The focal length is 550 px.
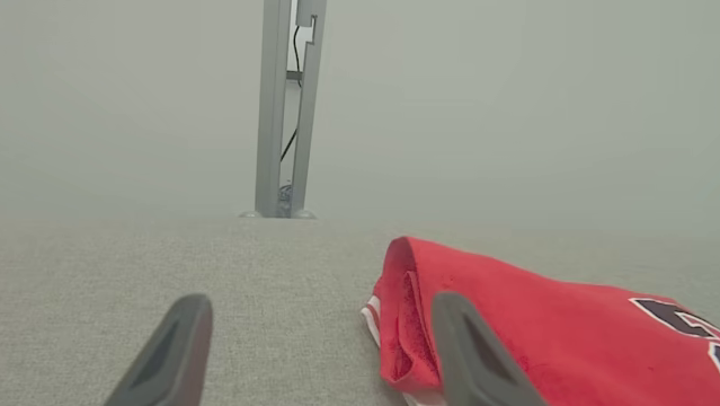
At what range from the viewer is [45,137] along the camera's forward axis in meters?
0.681

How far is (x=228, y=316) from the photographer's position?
0.307 metres

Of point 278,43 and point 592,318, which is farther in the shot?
point 278,43

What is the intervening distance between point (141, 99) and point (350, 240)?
0.396 metres

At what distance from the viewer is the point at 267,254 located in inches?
15.54

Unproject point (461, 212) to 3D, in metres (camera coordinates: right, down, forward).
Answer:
(0.149, 0.016, 0.838)

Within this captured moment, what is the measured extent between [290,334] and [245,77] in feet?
1.548

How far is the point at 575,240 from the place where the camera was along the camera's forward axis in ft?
1.640

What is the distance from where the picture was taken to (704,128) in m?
0.851

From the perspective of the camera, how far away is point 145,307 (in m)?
0.306

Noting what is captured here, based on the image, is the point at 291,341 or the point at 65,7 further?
the point at 65,7

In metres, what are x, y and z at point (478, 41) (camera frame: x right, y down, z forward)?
(0.150, -0.205, 0.749)

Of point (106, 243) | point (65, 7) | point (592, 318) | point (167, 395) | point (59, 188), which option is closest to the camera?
point (167, 395)

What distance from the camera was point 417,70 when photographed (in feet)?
2.460

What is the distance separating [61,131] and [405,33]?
1.461 ft

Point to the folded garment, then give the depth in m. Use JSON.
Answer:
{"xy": [623, 404], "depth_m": 0.236}

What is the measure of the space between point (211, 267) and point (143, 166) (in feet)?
1.350

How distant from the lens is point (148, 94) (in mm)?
686
